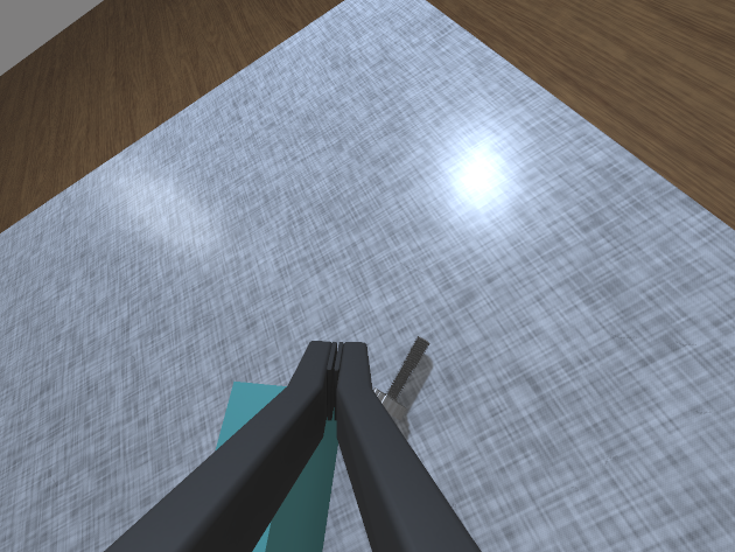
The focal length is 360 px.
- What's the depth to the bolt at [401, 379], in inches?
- 9.1 in
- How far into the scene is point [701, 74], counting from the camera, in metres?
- 0.985 m
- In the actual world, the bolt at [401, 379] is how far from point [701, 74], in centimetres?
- 131.3 cm
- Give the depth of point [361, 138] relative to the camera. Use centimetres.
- 36.1 cm
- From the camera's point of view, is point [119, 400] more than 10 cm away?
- yep
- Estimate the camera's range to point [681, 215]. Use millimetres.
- 230 mm
